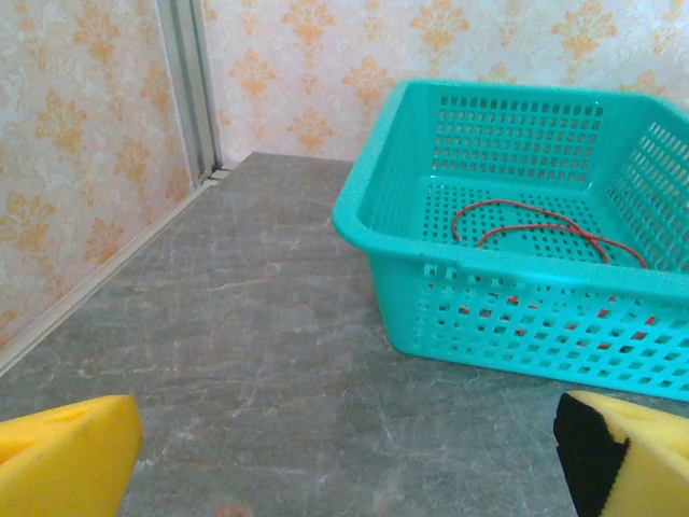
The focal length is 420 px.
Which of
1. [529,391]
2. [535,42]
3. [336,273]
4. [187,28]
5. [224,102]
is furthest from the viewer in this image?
[224,102]

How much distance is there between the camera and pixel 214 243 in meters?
0.382

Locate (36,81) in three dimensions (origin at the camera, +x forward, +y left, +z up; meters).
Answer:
(0.336, 0.243, 0.143)

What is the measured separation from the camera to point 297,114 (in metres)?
0.530

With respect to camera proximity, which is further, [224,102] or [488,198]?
[224,102]

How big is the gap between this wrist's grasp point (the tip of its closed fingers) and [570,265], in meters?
0.131

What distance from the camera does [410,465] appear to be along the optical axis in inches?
8.43

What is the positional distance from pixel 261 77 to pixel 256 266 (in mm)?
281

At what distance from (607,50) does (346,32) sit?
269mm

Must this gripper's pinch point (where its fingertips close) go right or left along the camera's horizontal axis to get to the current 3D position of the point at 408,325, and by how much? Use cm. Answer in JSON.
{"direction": "right", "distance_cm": 3.9}

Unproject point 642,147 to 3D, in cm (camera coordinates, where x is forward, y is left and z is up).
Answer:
(39.9, -28.8, 10.7)

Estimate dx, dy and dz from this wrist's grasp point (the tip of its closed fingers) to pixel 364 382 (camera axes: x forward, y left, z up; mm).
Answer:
(163, -14, -40)

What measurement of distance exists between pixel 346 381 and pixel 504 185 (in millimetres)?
323

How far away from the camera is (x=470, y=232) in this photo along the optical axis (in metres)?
0.394

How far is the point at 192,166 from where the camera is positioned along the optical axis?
55.7 centimetres

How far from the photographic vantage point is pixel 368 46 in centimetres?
46.9

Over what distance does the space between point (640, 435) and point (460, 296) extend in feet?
0.471

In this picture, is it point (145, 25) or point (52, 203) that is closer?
point (52, 203)

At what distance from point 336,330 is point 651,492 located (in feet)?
0.769

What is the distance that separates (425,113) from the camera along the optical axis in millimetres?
463

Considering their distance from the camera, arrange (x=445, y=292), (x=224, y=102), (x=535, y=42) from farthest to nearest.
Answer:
(x=224, y=102)
(x=535, y=42)
(x=445, y=292)

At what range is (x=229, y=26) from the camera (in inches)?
19.29

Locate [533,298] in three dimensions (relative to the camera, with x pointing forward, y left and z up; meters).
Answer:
(0.201, -0.092, -0.019)

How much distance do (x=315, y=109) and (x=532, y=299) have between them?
39.8 centimetres

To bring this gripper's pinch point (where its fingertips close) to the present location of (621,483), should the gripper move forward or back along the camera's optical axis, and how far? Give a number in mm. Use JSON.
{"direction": "back", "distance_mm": 22}

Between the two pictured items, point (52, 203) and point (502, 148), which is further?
point (502, 148)

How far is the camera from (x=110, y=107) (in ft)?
1.364
